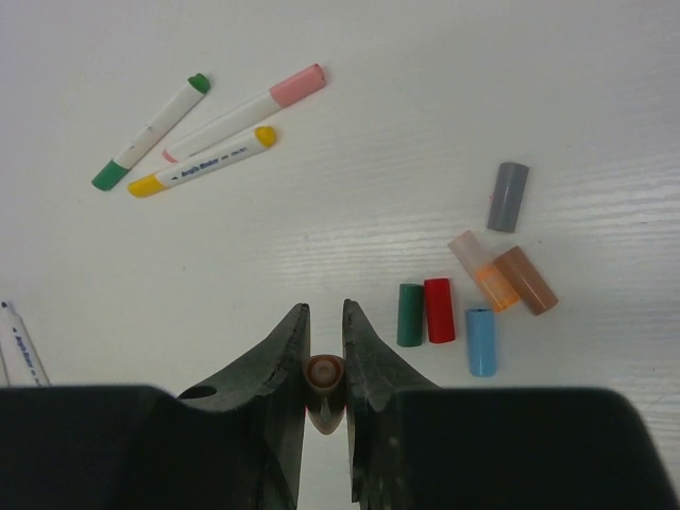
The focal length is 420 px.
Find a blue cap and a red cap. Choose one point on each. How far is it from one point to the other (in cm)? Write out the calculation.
Blue cap: at (480, 321), depth ≈ 18.9 cm
Red cap: at (438, 289), depth ≈ 19.7 cm
Gap in the image plane ≈ 2.2 cm
Depth gap = 19.7 - 18.9 = 0.8 cm
Straight-line distance = √(gap in the image plane² + depth gap²) = √(2.2² + 0.8²) = 2.3 cm
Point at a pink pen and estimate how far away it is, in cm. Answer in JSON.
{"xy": [303, 84], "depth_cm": 23.1}
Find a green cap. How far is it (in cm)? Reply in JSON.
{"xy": [112, 172], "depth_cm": 30.5}
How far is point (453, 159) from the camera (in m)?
0.202
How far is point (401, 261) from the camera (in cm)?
21.4
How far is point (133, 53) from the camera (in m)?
0.303
